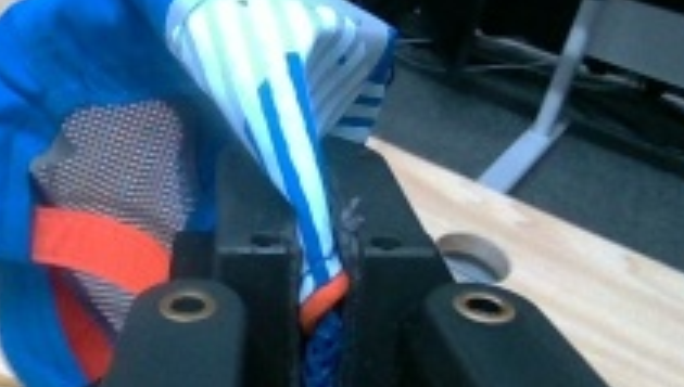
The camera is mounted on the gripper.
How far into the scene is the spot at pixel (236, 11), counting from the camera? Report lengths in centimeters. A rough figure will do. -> About 10 centimeters
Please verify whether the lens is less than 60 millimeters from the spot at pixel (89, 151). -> No
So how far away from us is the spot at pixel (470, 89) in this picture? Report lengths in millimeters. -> About 2033 millimeters
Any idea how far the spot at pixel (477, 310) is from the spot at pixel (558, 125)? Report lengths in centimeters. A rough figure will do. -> About 188 centimeters
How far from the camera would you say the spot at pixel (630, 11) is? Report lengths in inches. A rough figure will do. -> About 63 inches
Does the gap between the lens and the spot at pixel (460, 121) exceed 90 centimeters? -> Yes
